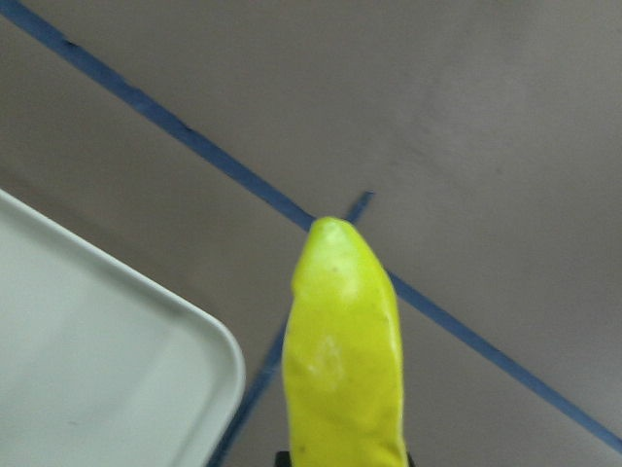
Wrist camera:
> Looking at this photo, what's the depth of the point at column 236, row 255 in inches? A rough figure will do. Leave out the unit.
10
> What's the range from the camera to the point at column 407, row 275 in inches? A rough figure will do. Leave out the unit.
11
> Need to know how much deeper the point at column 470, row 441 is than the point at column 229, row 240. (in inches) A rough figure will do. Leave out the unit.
2
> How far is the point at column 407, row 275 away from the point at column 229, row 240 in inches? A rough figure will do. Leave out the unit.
5
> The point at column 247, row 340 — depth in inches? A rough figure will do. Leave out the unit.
10
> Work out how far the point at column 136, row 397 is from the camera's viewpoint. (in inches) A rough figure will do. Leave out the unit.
9
